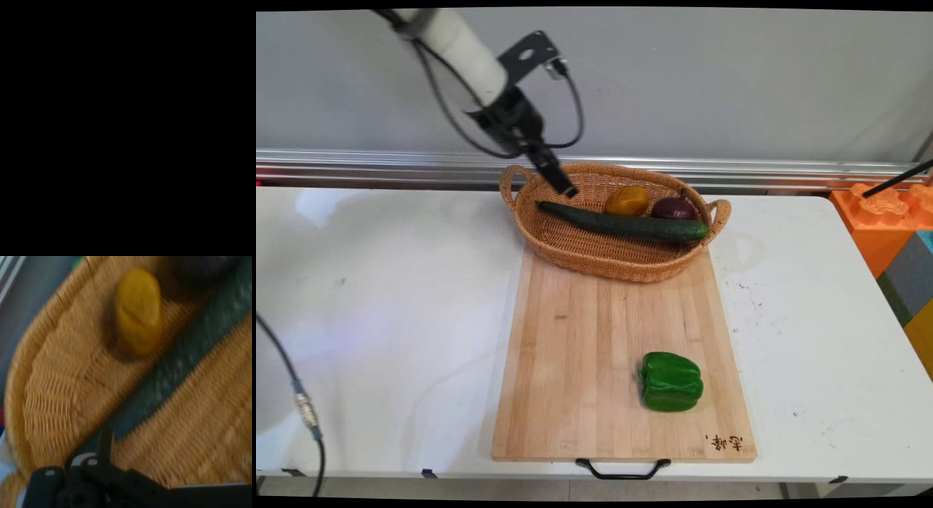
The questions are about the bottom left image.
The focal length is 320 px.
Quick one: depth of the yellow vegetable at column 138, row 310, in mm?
322
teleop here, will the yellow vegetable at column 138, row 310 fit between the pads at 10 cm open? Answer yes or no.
Yes
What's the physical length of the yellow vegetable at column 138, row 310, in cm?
9.1
